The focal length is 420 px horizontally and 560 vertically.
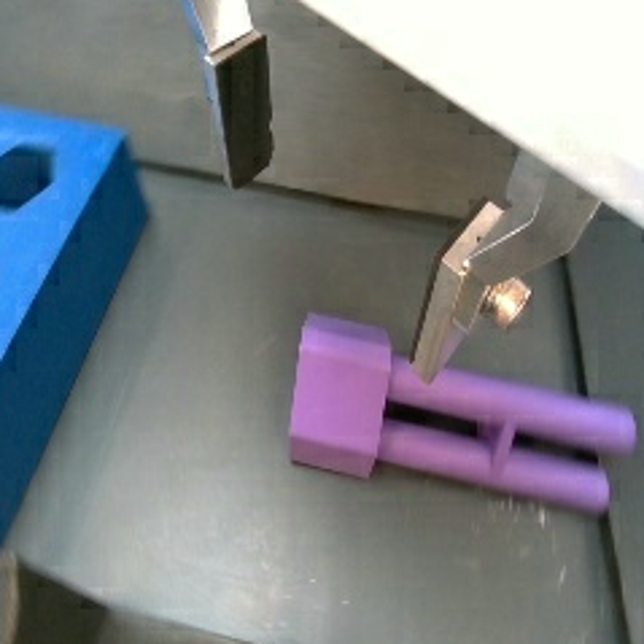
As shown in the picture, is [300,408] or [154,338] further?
[154,338]

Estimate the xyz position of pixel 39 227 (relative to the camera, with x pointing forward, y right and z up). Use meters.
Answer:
(0.211, -0.146, 0.037)

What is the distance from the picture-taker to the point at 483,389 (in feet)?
0.620

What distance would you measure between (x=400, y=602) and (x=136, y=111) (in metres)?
0.285

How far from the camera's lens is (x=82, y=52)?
290mm

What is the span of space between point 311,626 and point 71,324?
168 mm

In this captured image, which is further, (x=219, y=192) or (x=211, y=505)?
(x=219, y=192)

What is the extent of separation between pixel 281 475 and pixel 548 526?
13.1 centimetres

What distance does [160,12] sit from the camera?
0.278 metres

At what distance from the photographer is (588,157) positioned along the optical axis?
0.221ft

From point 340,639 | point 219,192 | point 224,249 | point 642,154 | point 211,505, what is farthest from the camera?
point 219,192

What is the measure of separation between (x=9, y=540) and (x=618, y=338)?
1.031 ft

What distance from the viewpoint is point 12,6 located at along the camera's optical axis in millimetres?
290

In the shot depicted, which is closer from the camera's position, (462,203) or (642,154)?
(642,154)

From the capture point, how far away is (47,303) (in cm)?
20.1

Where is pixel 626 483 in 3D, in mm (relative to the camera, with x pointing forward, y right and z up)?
(197, 141, -56)

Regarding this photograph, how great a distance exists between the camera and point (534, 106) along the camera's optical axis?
0.070 metres

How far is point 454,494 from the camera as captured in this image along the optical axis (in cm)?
20.9

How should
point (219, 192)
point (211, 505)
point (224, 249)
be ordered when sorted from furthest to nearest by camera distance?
point (219, 192) > point (224, 249) > point (211, 505)

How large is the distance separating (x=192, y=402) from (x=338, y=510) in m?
0.089

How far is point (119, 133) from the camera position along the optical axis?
0.246 meters

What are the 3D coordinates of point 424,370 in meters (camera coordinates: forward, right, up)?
(0.133, 0.032, -0.011)

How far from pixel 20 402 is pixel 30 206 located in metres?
0.080
